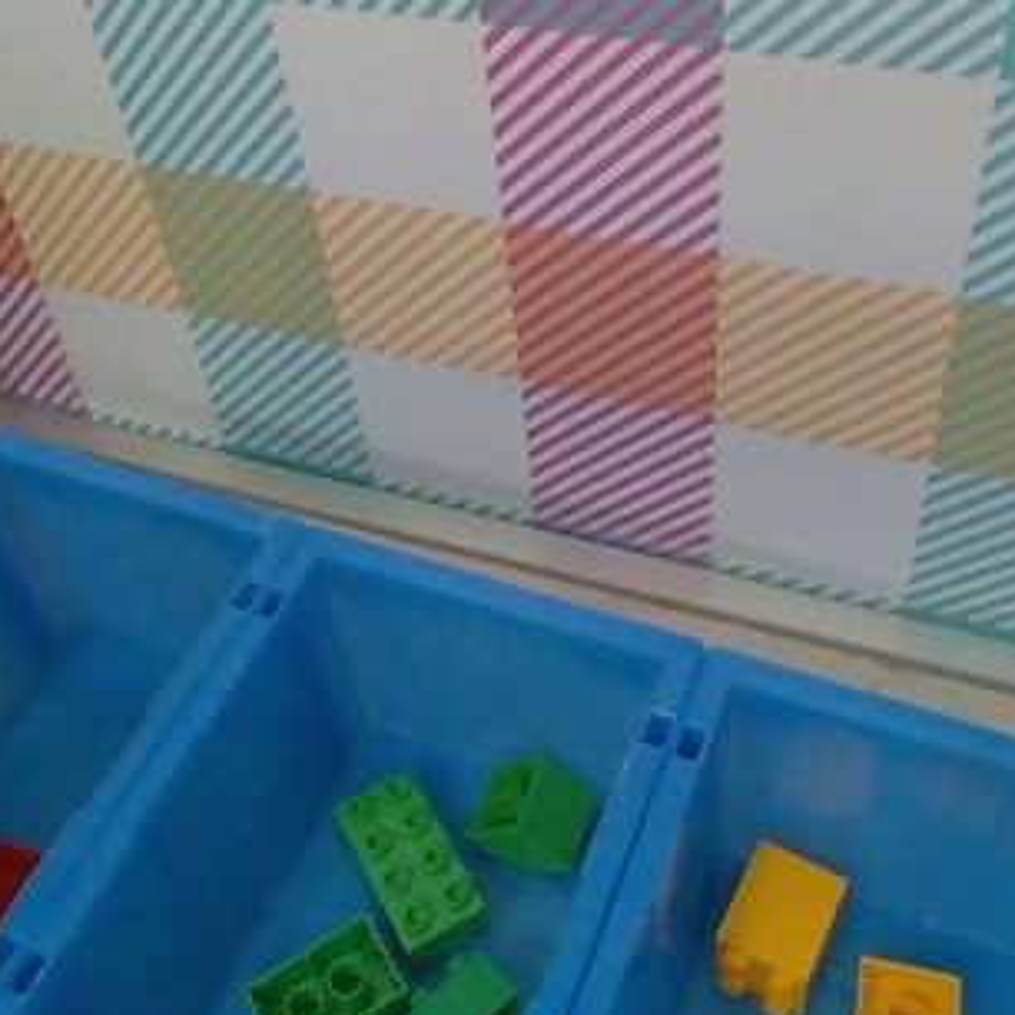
Taking the yellow brick @ x=777, y=923 as the fixed target, in which direction, right or left, must the small green block @ x=403, y=847 travel within the frame? Right.
Looking at this image, is the green brick @ x=535, y=817 placed to the right or the left of the yellow brick @ x=777, y=923? Left.
The gripper's maximum opening is 0.8 inches. Is the yellow brick @ x=777, y=923 narrow enough to go between the fingers? Yes or no? No.
